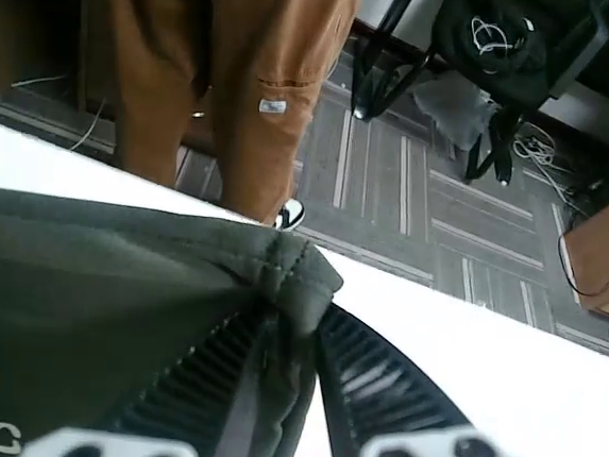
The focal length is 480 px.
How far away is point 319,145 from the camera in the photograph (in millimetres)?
1699

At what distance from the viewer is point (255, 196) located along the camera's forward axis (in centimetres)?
106.6

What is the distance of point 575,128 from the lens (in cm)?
224.0

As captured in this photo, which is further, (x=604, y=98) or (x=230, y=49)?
(x=604, y=98)

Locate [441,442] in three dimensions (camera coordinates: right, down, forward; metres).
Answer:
(0.022, 0.034, 0.075)

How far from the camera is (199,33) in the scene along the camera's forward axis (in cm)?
81.7

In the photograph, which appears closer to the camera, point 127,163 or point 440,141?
point 127,163

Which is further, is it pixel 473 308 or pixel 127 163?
pixel 127 163

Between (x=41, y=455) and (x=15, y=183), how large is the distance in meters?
0.326

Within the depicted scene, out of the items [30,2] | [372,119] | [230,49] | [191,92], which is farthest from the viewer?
[372,119]

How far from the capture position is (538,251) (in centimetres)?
183.5

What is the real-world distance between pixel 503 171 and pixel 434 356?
68.40 inches

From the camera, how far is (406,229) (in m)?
1.627

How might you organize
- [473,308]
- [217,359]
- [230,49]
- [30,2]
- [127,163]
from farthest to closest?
1. [30,2]
2. [127,163]
3. [230,49]
4. [473,308]
5. [217,359]

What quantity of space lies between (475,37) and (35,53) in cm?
132.0

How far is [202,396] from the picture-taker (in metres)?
0.093

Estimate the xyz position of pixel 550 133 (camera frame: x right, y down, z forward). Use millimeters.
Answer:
(1190, -461, 2300)

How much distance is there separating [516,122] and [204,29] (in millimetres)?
1398

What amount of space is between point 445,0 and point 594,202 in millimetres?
1095

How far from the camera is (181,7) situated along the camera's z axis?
2.511 ft

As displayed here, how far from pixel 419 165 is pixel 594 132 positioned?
1023mm

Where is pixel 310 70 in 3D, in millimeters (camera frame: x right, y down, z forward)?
(11, -262, 800)

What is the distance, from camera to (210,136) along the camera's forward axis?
54.16 inches
